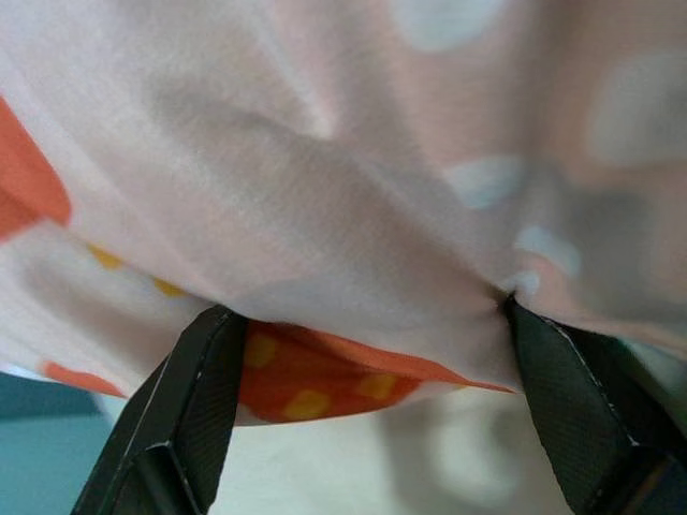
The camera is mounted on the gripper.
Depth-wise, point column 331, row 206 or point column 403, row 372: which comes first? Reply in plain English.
Point column 331, row 206 is the nearer one.

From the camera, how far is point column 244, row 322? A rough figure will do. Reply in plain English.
It's roughly 92 mm from the lens.

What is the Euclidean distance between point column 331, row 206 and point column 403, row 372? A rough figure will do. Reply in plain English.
I get 40 mm.

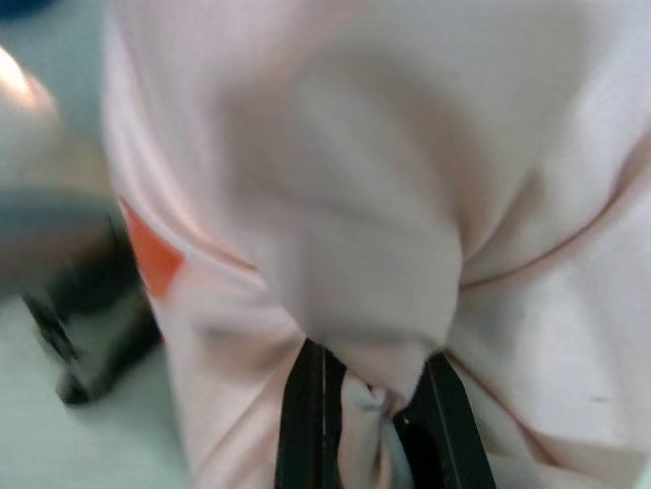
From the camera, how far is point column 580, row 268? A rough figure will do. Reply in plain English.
It's roughly 83 mm from the lens.

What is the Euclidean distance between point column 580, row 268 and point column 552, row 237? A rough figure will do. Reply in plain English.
I get 10 mm.

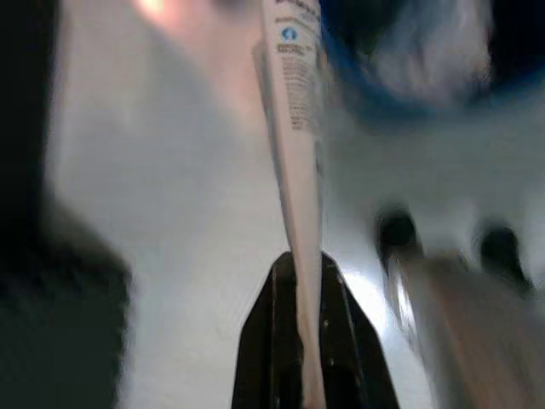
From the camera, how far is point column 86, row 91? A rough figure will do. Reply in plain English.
It's roughly 802 mm from the lens.

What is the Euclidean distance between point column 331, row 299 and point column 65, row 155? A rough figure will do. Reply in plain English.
I get 897 mm.

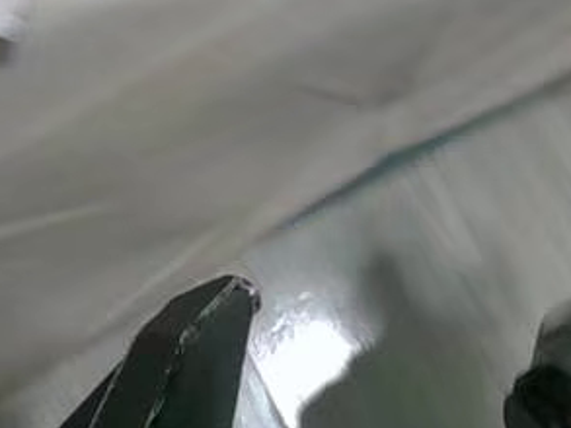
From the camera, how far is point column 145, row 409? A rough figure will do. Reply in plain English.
It's roughly 82 mm from the lens.

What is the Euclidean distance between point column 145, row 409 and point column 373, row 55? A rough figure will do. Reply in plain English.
I get 182 mm.

